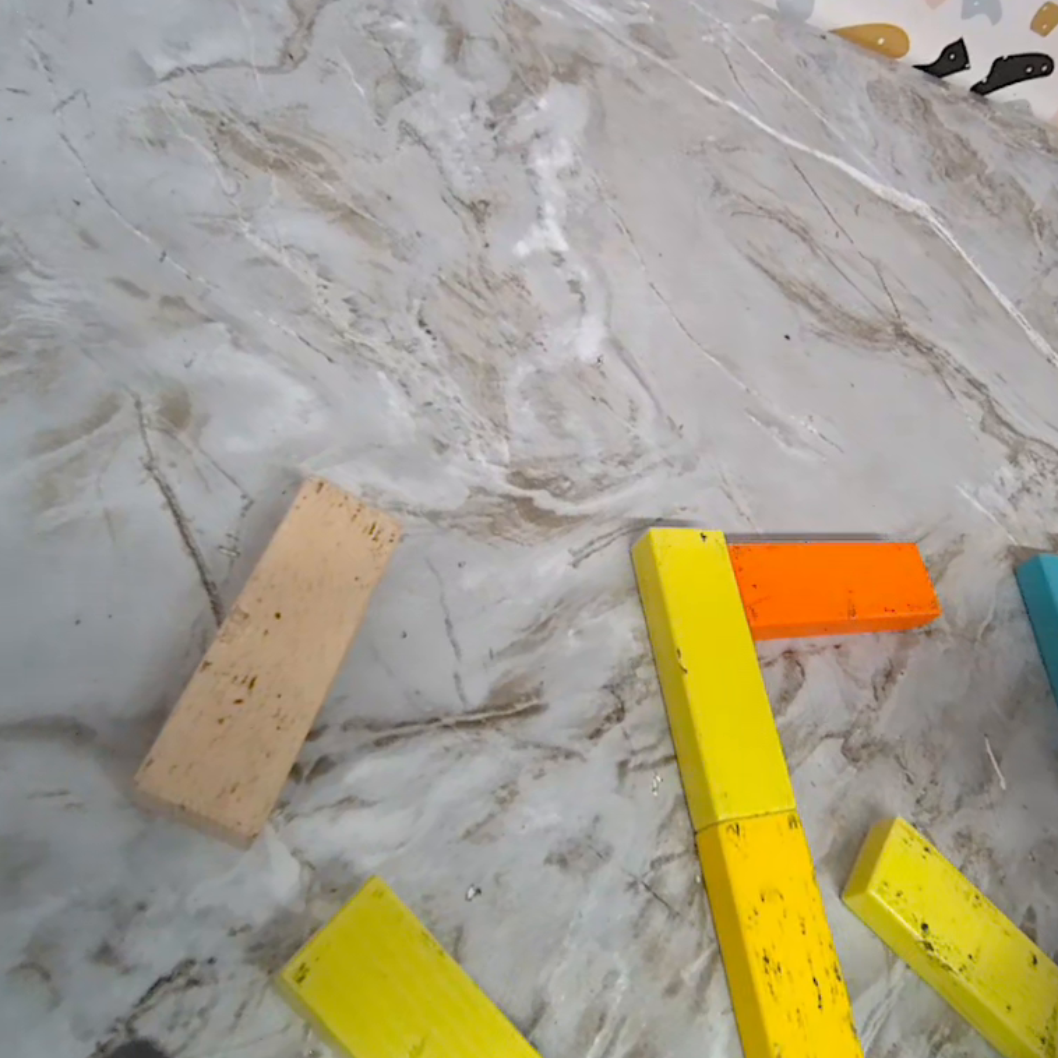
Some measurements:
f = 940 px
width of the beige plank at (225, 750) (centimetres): 3.0
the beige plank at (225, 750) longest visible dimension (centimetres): 8.7
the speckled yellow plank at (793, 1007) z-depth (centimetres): 25.5
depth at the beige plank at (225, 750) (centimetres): 21.8
